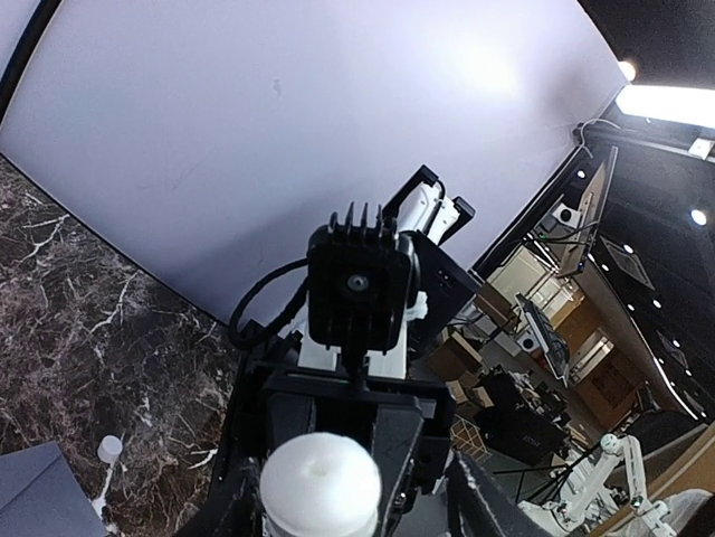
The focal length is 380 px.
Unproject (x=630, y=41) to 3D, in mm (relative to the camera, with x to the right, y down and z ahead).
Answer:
(1856, -1495, 1726)

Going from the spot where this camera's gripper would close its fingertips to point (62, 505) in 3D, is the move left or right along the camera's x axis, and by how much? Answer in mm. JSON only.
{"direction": "left", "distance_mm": 267}

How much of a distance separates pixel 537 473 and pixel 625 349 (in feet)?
10.27

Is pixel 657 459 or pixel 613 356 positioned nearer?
pixel 657 459

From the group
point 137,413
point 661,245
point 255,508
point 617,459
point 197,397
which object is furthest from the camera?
point 661,245

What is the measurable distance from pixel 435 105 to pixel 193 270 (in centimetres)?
54.0

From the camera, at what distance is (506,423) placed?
3.09 metres

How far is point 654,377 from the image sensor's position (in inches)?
177.10

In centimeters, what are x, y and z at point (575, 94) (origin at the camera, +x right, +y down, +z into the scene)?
(45.1, -34.7, 61.3)

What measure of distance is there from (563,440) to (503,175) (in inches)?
148.22

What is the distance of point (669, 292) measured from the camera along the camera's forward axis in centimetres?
365.0

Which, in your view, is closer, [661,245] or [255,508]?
[255,508]

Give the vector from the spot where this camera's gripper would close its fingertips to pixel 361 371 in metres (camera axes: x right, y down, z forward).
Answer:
(0.004, -0.007, 0.081)

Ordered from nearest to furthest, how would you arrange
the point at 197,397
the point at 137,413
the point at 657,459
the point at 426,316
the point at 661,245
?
the point at 426,316 → the point at 137,413 → the point at 197,397 → the point at 657,459 → the point at 661,245

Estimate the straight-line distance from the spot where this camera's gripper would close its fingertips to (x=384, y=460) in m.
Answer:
0.04

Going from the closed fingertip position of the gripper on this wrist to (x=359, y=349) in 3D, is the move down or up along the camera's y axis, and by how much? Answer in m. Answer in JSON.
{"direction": "up", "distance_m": 0.021}

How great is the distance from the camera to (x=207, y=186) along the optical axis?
0.65 m

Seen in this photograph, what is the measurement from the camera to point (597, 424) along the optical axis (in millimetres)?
4436

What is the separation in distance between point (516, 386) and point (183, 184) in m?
3.53

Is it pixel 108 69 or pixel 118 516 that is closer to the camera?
pixel 118 516

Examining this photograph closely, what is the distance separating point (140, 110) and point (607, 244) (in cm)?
575.8

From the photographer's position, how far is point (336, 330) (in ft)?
0.48

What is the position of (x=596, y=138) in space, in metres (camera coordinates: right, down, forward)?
(0.461, -0.244, 0.581)

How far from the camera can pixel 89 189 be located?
0.62 m

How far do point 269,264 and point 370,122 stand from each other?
31.6 centimetres

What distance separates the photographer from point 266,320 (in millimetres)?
763

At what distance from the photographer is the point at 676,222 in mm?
2837
